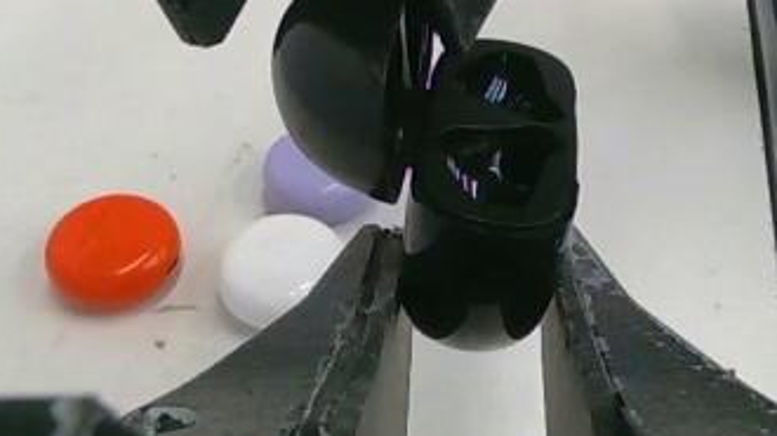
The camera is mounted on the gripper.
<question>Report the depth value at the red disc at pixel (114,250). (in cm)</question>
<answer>Approximately 34 cm.</answer>
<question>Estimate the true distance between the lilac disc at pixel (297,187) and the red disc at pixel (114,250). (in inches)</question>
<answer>Approximately 3 in.</answer>
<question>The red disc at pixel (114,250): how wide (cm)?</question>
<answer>Approximately 5 cm.</answer>
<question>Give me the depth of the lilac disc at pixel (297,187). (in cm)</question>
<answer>Approximately 38 cm.</answer>
